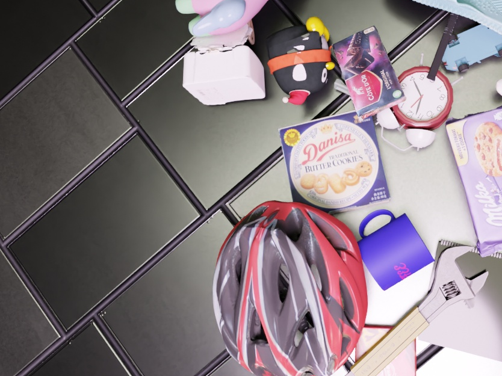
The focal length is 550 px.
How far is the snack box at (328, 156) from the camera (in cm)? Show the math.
Opposite edges: (325, 117), (345, 211)
Actual size ≈ 14.5 cm
Size in pixels = √((345 - 325)² + (211 - 117)²) = 96 px
Distance = focal length × actual size / size in pixels = 550 × 14.5 / 96 = 83.1 cm
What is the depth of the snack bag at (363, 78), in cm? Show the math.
Opposite edges: (351, 35), (382, 109)
Actual size ≈ 12.0 cm
Size in pixels = √((382 - 351)² + (109 - 35)²) = 80 px
Distance = focal length × actual size / size in pixels = 550 × 12.0 / 80 = 82.5 cm
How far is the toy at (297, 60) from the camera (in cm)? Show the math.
Opposite edges: (273, 33), (303, 103)
Actual size ≈ 11.4 cm
Size in pixels = √((303 - 273)² + (103 - 33)²) = 76 px
Distance = focal length × actual size / size in pixels = 550 × 11.4 / 76 = 82.5 cm
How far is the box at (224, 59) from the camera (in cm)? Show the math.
Opposite edges: (250, 22), (250, 100)
Actual size ≈ 11.9 cm
Size in pixels = 100 - 22 = 78 px
Distance = focal length × actual size / size in pixels = 550 × 11.9 / 78 = 83.9 cm
